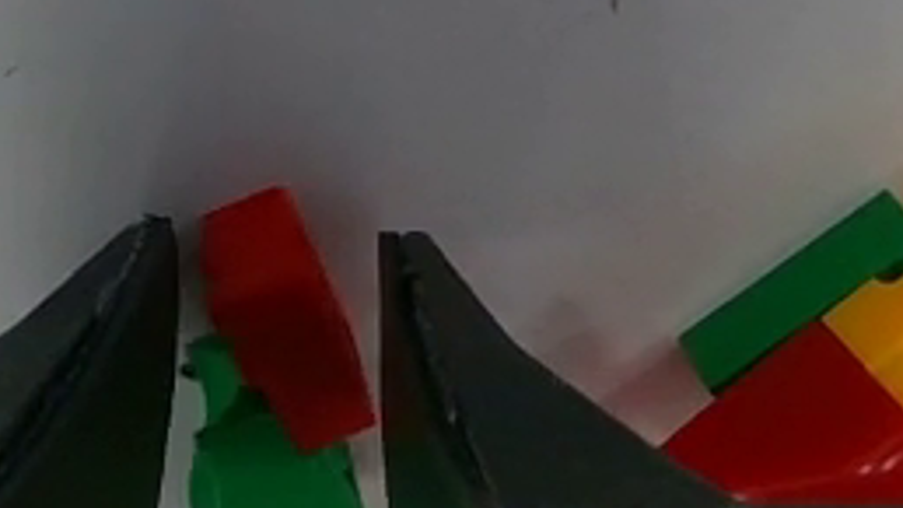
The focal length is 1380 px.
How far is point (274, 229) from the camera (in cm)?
14.6
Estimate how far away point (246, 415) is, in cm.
15.2
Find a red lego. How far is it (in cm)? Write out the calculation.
Location: (274, 303)
Endpoints: (227, 204), (335, 444)
Size in the image = √((335 − 227)² + (444 − 204)²) = 263 px
Real size ≈ 2.9 cm
Distance from the camera = focal length × real size / size in the image = 1380 × 2.9 / 263 = 15.2 cm
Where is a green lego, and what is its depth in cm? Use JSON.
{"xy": [880, 243], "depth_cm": 16.2}
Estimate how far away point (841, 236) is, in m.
0.165
